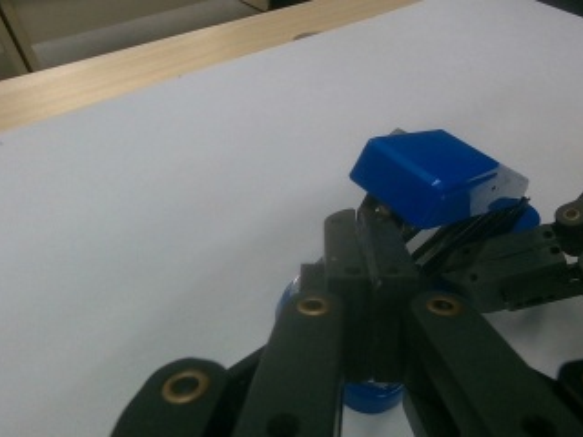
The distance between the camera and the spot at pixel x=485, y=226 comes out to 0.139 m.
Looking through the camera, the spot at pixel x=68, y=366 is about 0.142 m away.
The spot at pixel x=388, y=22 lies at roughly 0.353 m from the camera.
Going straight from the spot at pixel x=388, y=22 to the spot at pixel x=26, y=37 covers 1.194 m.
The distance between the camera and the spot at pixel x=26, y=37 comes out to 1.149 m.
